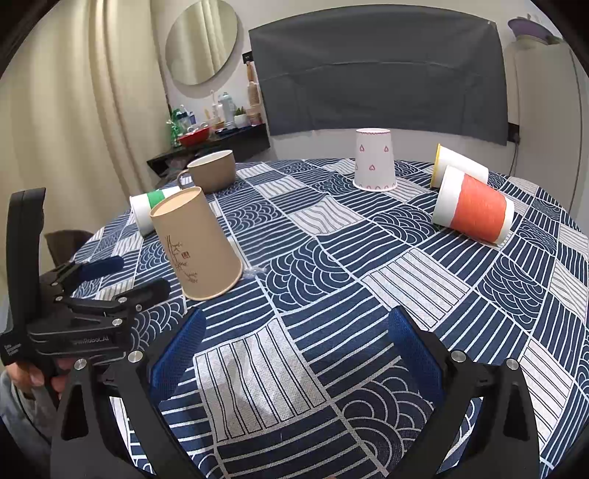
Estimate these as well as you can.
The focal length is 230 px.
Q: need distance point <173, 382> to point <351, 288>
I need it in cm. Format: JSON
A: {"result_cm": 14.8}
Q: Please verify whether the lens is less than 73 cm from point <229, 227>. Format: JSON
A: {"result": true}
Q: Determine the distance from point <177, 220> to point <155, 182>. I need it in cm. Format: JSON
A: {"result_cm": 125.8}
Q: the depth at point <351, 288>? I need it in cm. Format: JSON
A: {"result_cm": 18.1}
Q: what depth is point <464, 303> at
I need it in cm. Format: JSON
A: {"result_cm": 14.1}
